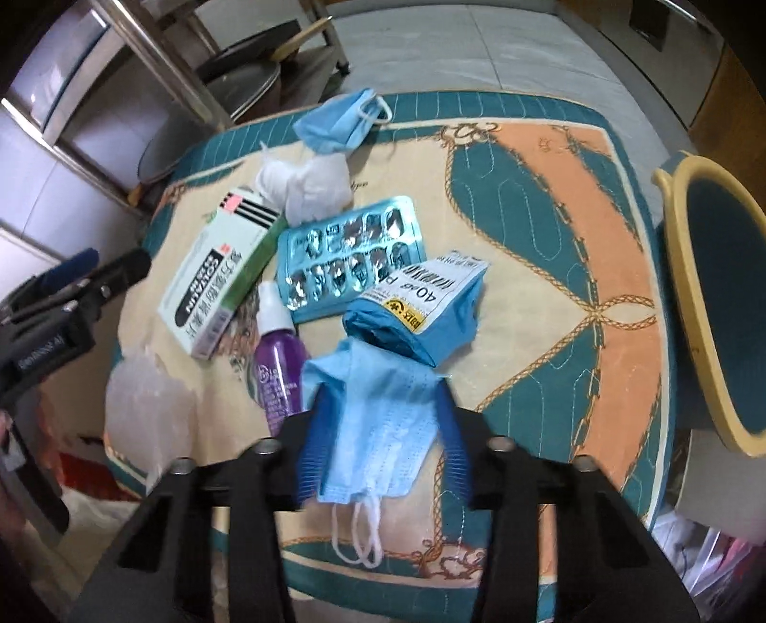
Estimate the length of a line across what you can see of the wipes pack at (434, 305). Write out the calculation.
Real size: about 5.1 cm
Endpoints: (377, 284), (476, 320)
Size in the image = sqrt((476 - 377)^2 + (320 - 284)^2) = 105 px
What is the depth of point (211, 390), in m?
0.185
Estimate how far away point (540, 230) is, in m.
0.163
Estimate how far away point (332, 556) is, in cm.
13.5
